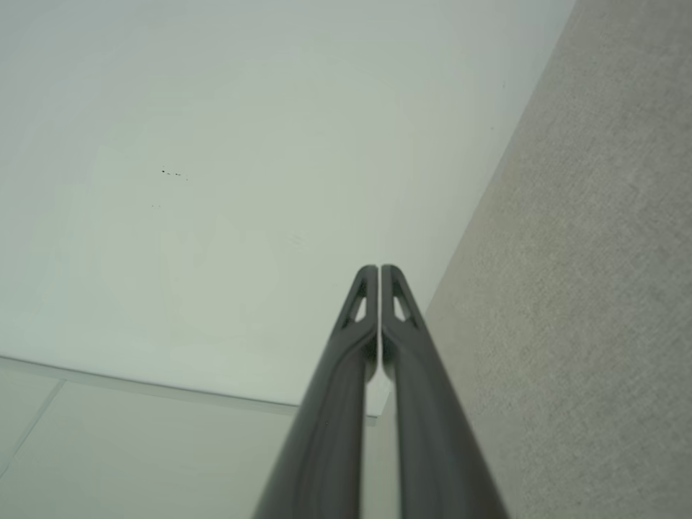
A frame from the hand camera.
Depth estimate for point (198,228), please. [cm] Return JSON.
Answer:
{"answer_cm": 76.0}
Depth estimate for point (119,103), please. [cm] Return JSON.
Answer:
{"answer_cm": 63.3}
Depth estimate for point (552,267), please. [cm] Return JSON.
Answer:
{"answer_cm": 24.0}
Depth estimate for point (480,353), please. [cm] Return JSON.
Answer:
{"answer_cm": 32.7}
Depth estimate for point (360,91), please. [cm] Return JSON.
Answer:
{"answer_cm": 55.9}
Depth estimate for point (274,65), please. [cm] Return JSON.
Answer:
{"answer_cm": 55.8}
